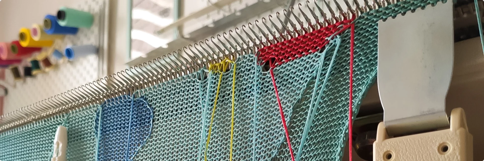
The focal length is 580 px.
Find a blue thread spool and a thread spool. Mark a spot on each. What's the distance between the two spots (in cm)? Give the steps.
Blue thread spool: at (56, 27), depth ≈ 168.9 cm
Thread spool: at (74, 18), depth ≈ 166.6 cm
Difference in the image plane ≈ 6.3 cm
Depth difference = 168.9 - 166.6 = 2.3 cm
Total distance = √(difference in the image plane² + depth difference²) = √(6.3² + 2.3²) = 6.7 cm
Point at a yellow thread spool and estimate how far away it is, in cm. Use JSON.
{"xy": [30, 41], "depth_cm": 173.4}
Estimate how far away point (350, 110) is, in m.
0.965
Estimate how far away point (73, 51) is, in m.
1.621
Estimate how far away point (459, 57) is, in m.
0.942
